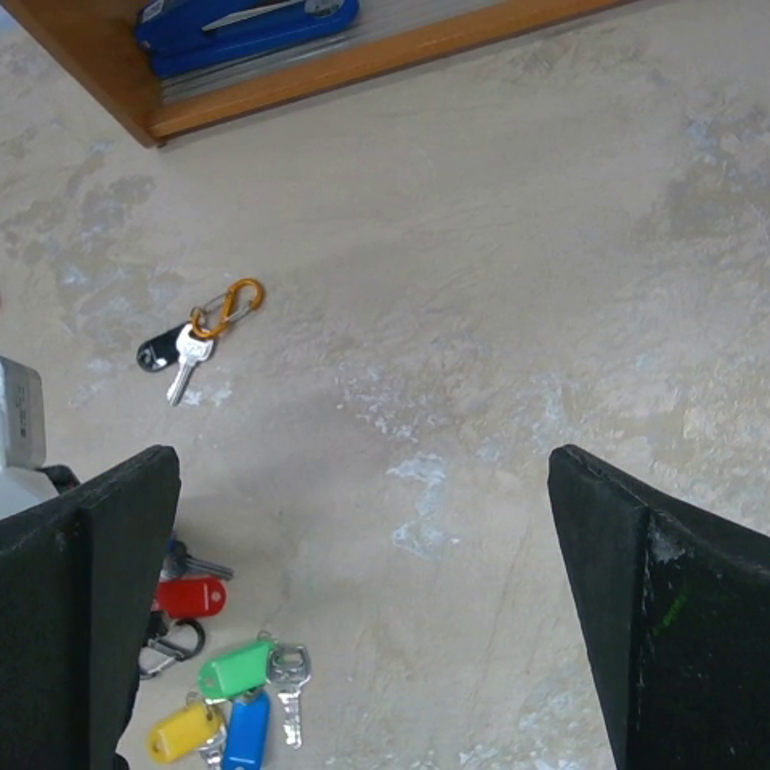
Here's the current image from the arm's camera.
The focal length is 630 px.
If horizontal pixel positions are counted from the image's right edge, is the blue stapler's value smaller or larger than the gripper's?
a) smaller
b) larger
b
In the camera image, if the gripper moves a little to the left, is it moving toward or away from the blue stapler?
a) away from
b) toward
b
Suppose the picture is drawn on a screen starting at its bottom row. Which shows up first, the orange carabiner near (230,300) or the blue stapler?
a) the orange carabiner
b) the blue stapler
a
